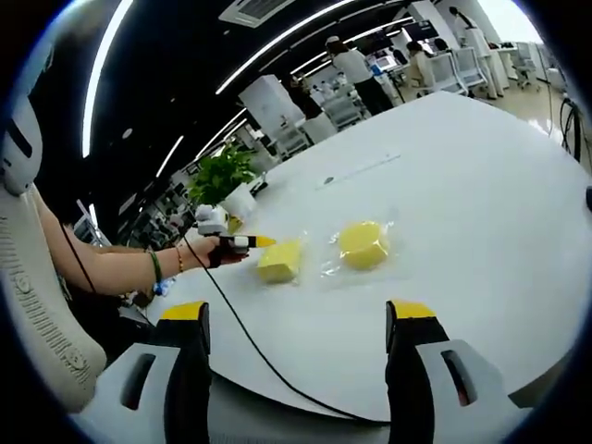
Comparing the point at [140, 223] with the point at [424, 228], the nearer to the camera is the point at [424, 228].
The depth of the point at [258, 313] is 35.6 cm.
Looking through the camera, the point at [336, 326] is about 24.4 cm away.
